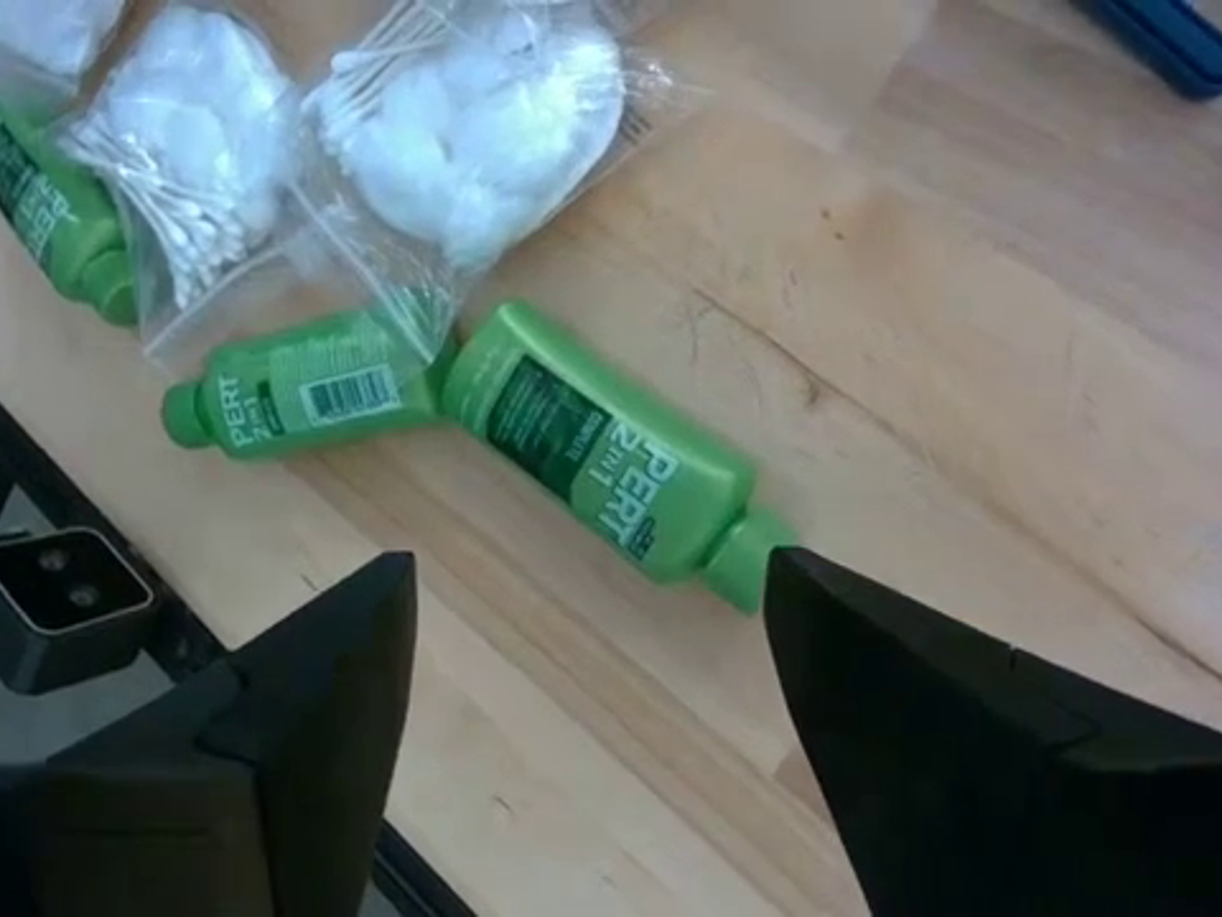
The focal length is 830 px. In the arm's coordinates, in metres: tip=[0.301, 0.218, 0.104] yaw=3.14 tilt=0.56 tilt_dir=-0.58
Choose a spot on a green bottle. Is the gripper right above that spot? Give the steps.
Green bottle: at (596, 459)
Spot straight below the gripper: (768, 509)
Offset right in the image ~ -0.038 m
Offset up in the image ~ 0.012 m
Image right, in the arm's axes = (cos(yaw), sin(yaw)) = (cos(3.14), sin(3.14)) = (-1.000, 0.002)
Image up, in the arm's axes = (-sin(yaw), cos(yaw)) = (-0.002, -1.000)
Move = offset right * image right + offset up * image up = -0.038 * (-1.000, 0.002) + 0.012 * (-0.002, -1.000) = (0.038, -0.012) m
Target = tip + move = (0.301, 0.218) + (0.038, -0.012) = (0.339, 0.206) m
Distance to move = sqrt(0.038**2 + (-0.012)**2) = 0.040 m
Lined up (within 0.02 m)? 0.040 >= 0.02, so no
